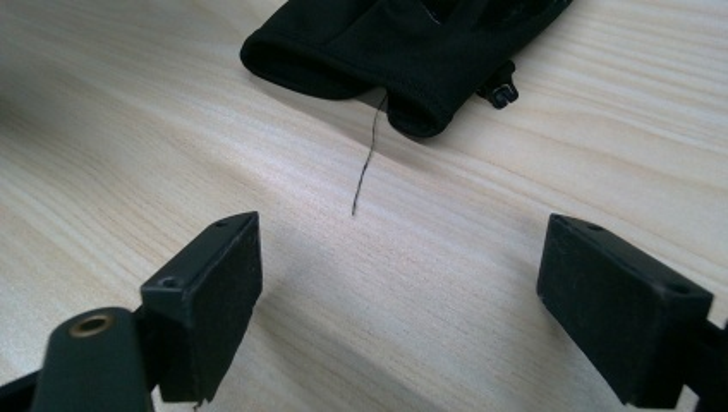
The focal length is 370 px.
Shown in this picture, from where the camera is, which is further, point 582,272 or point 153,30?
point 153,30

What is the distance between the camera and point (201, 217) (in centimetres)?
12.1

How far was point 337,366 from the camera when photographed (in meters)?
0.097

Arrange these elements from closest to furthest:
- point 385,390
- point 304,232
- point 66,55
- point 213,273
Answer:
point 213,273
point 385,390
point 304,232
point 66,55

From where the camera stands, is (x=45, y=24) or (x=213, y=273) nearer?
(x=213, y=273)

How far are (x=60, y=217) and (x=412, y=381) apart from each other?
123 mm

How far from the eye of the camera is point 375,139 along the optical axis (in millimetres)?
134

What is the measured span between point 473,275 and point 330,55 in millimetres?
85

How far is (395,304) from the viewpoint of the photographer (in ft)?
0.344

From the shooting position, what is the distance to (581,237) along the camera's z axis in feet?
0.251

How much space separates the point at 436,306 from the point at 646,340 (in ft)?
0.166

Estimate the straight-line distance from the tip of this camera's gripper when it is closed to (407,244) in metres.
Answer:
0.007

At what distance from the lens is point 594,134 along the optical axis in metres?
0.132

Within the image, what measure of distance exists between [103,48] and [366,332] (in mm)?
168

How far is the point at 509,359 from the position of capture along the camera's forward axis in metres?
0.097

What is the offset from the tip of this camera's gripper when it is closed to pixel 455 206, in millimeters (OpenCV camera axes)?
(21, -6, 7)

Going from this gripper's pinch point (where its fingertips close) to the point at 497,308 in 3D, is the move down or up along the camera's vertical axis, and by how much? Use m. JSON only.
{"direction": "down", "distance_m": 0.022}

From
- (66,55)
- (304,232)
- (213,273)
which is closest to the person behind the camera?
(213,273)

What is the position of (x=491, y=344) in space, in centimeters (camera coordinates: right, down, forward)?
(3.4, 3.7, 9.9)

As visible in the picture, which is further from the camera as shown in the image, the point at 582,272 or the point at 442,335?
the point at 442,335

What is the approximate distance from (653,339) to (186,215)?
12.2 centimetres

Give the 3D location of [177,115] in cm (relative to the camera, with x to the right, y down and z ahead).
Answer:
(-7.1, -3.4, 14.3)

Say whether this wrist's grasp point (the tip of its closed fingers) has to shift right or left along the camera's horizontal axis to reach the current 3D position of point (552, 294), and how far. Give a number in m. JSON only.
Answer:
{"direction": "right", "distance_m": 0.034}

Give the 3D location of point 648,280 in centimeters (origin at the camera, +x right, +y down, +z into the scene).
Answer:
(4.7, 1.3, 6.2)

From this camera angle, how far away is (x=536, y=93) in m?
0.142

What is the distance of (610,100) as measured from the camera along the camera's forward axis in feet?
0.456

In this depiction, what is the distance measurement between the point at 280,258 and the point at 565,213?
0.295ft
